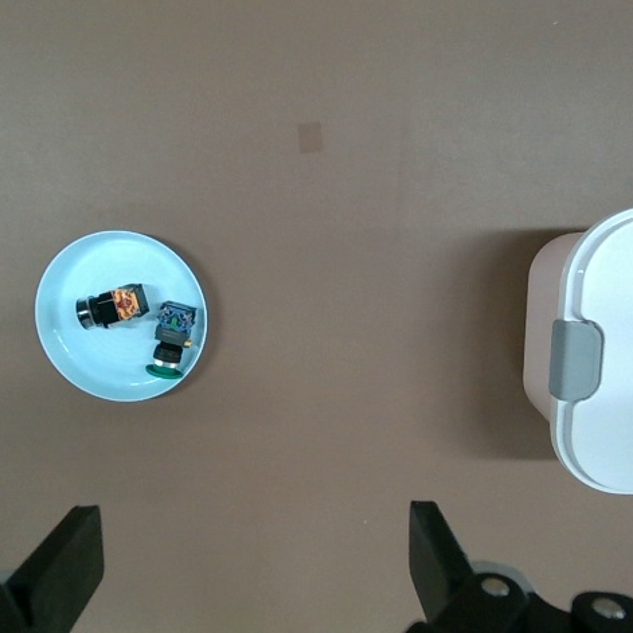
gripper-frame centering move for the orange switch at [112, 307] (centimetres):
left: 17.7, up: 3.9
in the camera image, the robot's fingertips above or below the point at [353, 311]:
below
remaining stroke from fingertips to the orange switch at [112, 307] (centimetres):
38.0
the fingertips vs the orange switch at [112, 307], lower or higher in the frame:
lower
